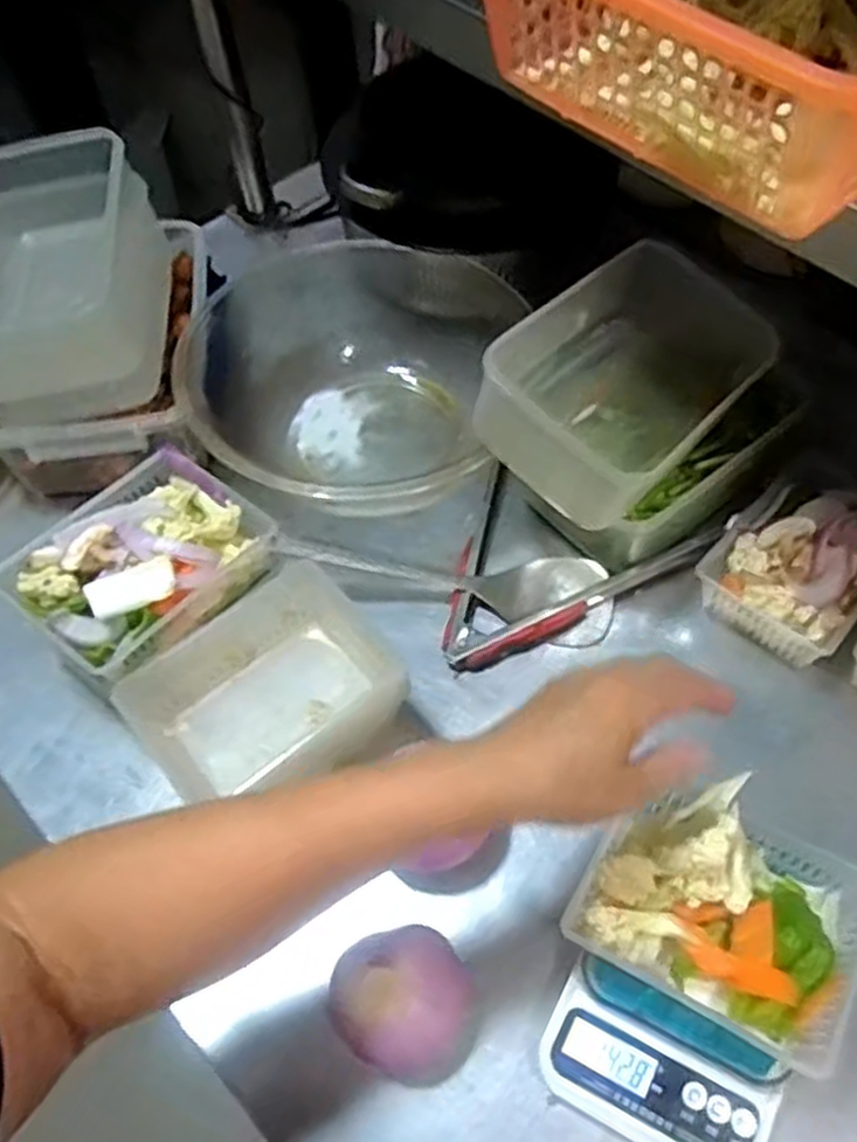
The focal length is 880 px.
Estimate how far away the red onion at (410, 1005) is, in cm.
50.6
